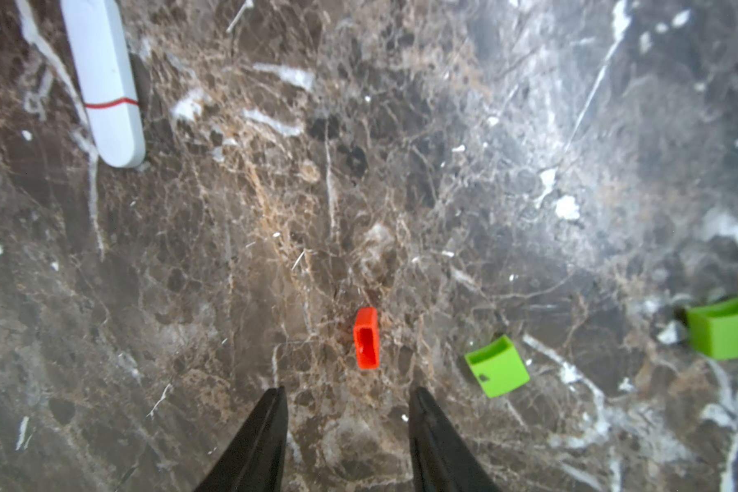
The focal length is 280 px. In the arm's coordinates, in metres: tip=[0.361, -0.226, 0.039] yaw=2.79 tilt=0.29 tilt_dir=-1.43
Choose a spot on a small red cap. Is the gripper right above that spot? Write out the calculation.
Small red cap: at (367, 339)
Spot straight below the gripper: (353, 361)
Offset right in the image ≈ 0.005 m
Offset up in the image ≈ 0.009 m
Image right, in the arm's axes = (cos(yaw), sin(yaw)) = (cos(2.79), sin(2.79)) = (-0.939, 0.344)
Image up, in the arm's axes = (-sin(yaw), cos(yaw)) = (-0.344, -0.939)
Move = offset right · image right + offset up · image up = 0.005 · (-0.939, 0.344) + 0.009 · (-0.344, -0.939) = (-0.008, -0.007) m
New position = tip + move = (0.361, -0.226) + (-0.008, -0.007) = (0.353, -0.233) m
Length of the move = √((-0.008)² + (-0.007)²) = 0.011 m
Lined up (within 0.02 m)? 0.011 < 0.02, so yes
